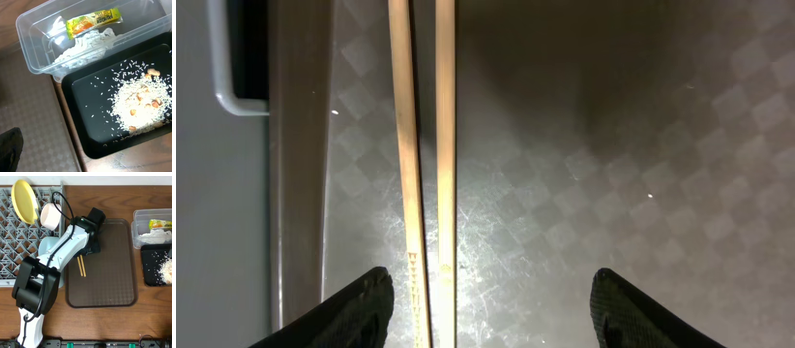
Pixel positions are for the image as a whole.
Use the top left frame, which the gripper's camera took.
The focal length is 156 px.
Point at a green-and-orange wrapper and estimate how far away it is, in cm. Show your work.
Pixel: (91, 22)
Endpoints: (67, 30), (119, 12)
Apparent span = √((119 − 67)² + (30 − 12)²) = 55 px
Real span ≈ 13.4 cm
Depth = focal length × real span ÷ apparent span = 156 × 13.4 ÷ 55 = 38.0 cm
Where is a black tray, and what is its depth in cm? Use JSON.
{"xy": [88, 138], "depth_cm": 35.0}
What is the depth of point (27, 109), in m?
0.39
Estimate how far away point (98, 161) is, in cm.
34.5
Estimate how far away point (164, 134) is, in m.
0.32
